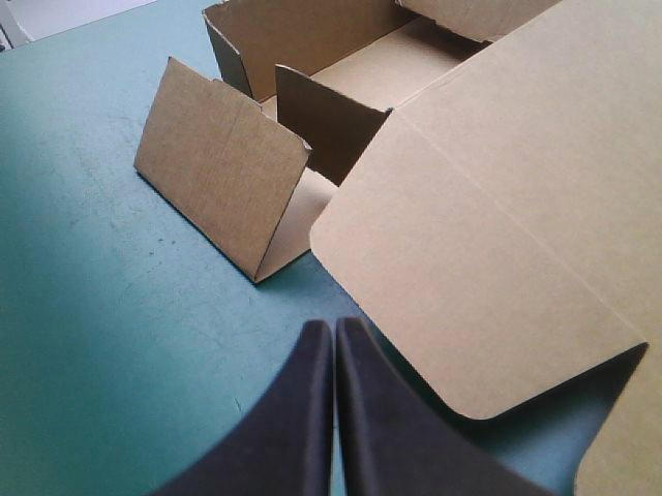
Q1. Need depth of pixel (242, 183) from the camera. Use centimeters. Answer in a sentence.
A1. Looking through the camera, pixel (242, 183) is about 34.9 centimetres away.

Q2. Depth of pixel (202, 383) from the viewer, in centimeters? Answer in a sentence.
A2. Pixel (202, 383) has a depth from the camera of 29.9 centimetres.

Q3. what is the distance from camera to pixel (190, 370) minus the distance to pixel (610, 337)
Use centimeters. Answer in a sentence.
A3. Along the optical axis, pixel (190, 370) lies beyond pixel (610, 337) by 10.0 centimetres.

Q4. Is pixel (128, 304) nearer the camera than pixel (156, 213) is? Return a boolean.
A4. true

